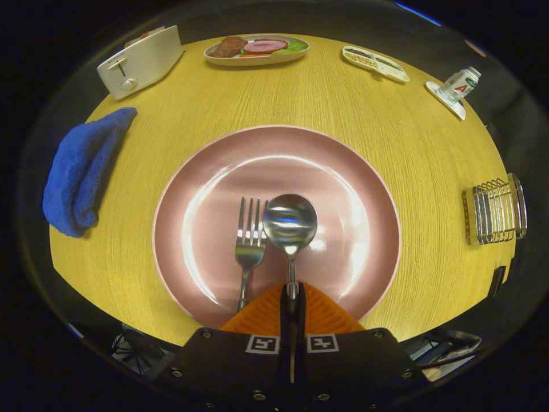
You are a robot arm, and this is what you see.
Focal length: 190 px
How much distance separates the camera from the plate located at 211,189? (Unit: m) About 0.160 m.
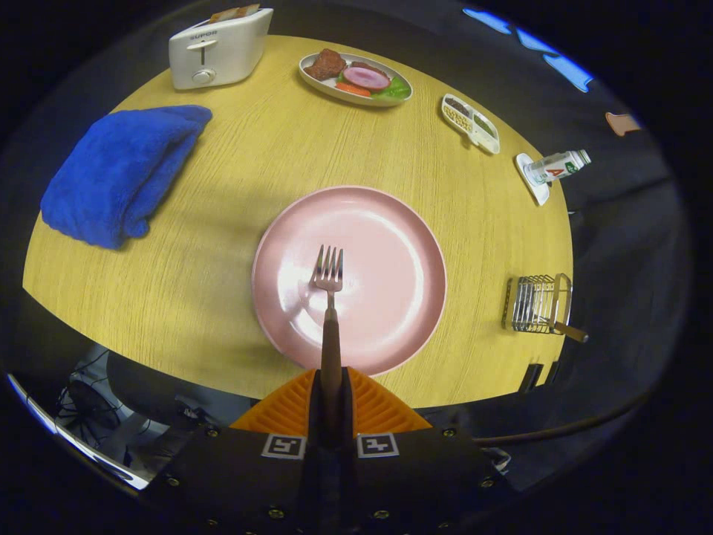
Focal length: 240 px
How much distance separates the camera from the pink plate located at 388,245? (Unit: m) About 0.275 m.
